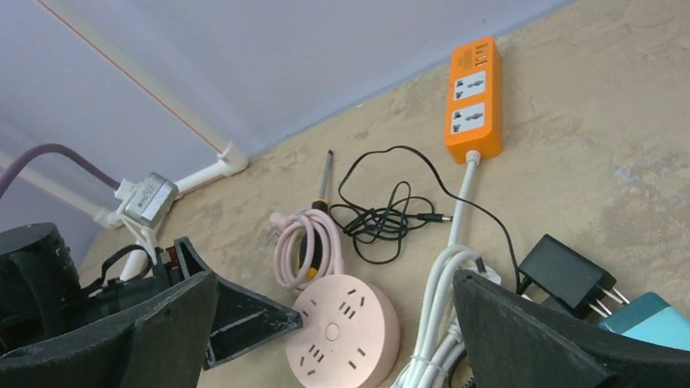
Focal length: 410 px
<question>Suppose the picture is reflected across a vertical line. Would the orange power strip near (473, 122) then sit to the left or right of the pink adapter?</question>
<answer>Left.</answer>
<question>Reading this photo right to left, which comes first, the blue power strip near (646, 320) or the pink adapter?</question>
<answer>The blue power strip.</answer>
<question>If the orange power strip near (473, 122) gets towed away from the middle of the image, which side goes first, right or left?</question>
<answer>Right.</answer>
